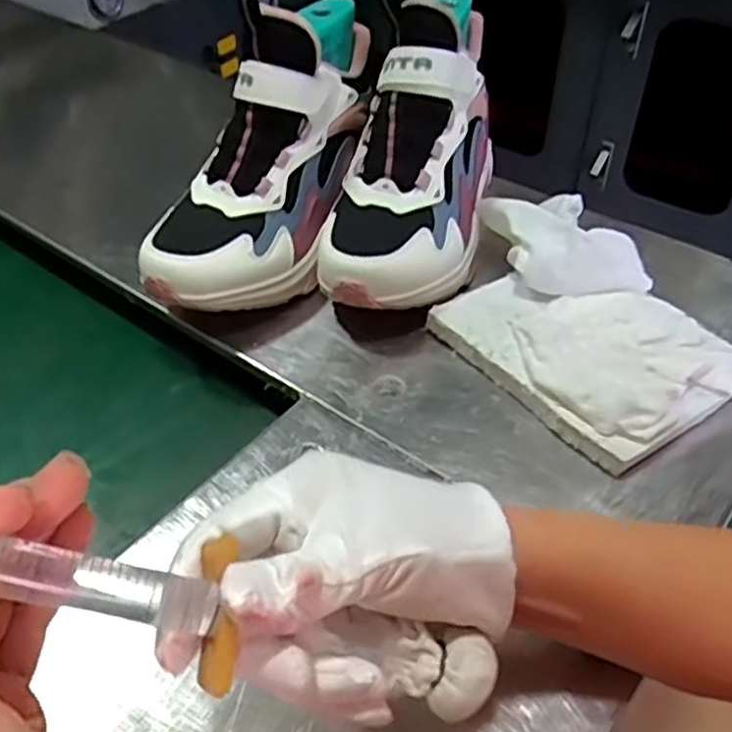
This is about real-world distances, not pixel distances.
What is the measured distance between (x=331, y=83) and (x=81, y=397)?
27.6 cm

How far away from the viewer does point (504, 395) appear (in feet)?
1.47

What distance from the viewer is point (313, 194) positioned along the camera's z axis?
514 mm

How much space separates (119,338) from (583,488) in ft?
1.14

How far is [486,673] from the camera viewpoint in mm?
248

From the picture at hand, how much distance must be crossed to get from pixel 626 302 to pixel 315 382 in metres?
0.20

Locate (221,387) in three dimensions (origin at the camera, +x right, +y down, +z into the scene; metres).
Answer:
(-0.100, 0.015, 0.505)

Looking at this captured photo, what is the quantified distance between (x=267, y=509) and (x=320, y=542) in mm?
26

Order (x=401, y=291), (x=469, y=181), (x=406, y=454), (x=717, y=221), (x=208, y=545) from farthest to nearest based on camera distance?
(x=717, y=221), (x=469, y=181), (x=401, y=291), (x=406, y=454), (x=208, y=545)

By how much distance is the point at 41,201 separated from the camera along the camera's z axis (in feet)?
4.21

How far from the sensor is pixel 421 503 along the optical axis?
26.1 centimetres

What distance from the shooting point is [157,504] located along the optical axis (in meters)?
0.44

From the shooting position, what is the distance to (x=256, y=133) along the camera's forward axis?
49.0 centimetres

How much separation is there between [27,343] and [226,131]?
0.21 meters

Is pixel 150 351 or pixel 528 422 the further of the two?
pixel 150 351

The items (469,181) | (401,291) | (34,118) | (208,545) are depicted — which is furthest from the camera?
(34,118)

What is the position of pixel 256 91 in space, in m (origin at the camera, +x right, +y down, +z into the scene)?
(-0.071, -0.178, 0.480)

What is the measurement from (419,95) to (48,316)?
31.6cm

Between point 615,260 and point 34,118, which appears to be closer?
point 615,260

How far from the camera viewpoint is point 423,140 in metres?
0.50

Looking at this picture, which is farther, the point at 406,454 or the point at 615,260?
the point at 615,260

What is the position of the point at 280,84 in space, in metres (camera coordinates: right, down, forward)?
(-0.056, -0.183, 0.481)

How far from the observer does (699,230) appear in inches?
66.11
